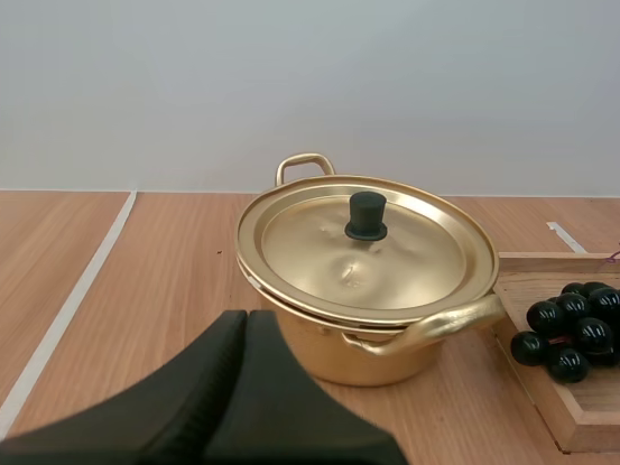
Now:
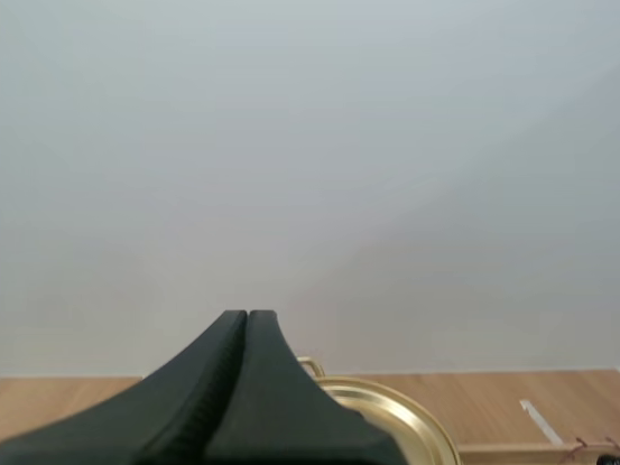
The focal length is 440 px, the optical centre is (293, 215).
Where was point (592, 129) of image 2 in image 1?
out of view
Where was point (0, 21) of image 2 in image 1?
out of view
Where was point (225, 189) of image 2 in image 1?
out of view
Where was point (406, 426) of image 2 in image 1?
[430, 221]
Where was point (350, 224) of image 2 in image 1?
[372, 4]
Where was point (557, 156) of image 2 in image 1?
out of view
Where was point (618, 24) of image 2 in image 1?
out of view
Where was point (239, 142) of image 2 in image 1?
out of view
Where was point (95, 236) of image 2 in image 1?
[57, 13]
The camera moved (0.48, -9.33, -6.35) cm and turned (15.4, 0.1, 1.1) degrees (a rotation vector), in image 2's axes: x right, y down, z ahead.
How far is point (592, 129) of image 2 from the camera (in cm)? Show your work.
Match in image 1: out of view, so can't triangulate
Estimated depth: about 48.6 cm
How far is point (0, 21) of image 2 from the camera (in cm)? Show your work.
Match in image 1: out of view, so can't triangulate
Estimated depth: about 42.6 cm
